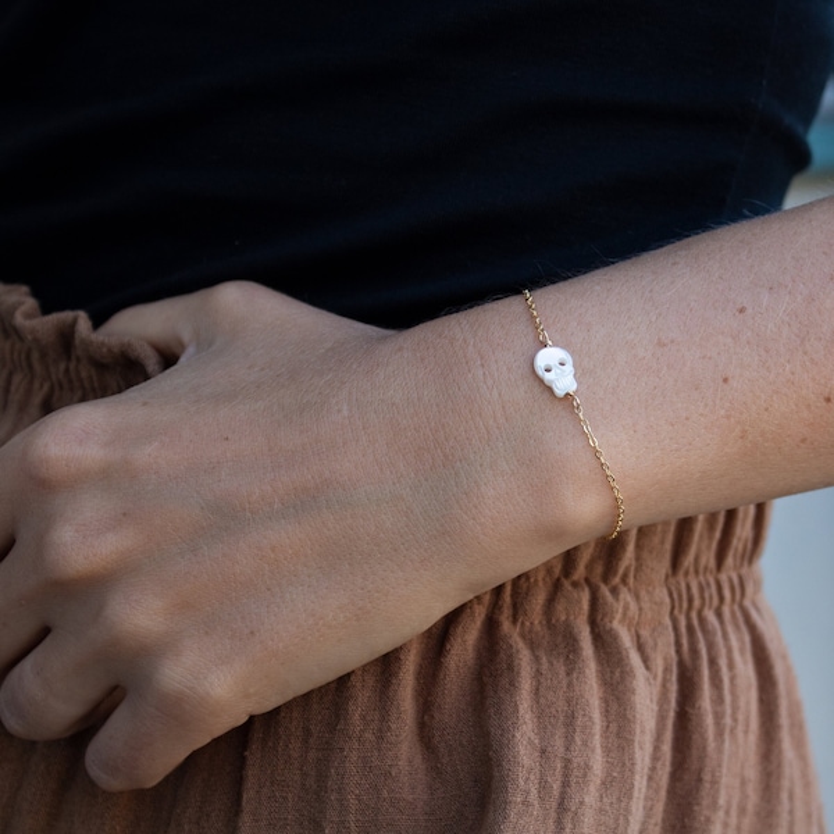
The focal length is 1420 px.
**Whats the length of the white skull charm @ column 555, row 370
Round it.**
1 cm

